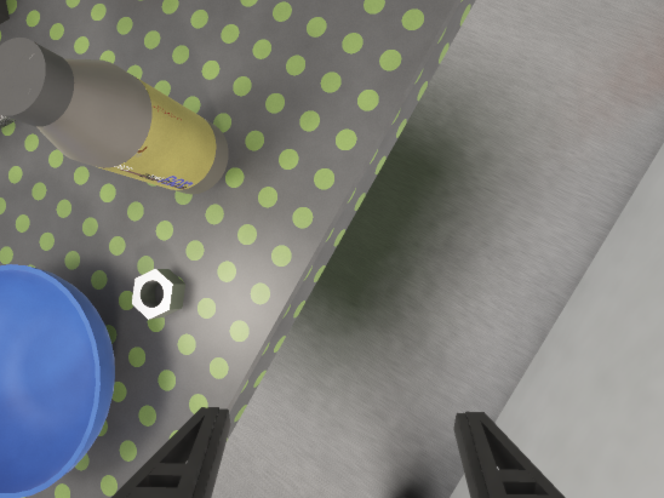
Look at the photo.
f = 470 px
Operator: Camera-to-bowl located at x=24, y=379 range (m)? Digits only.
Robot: 0.312
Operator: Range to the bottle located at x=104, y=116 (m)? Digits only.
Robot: 0.196
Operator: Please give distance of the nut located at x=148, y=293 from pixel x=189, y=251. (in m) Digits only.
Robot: 0.035
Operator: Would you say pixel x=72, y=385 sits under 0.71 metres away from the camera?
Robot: Yes
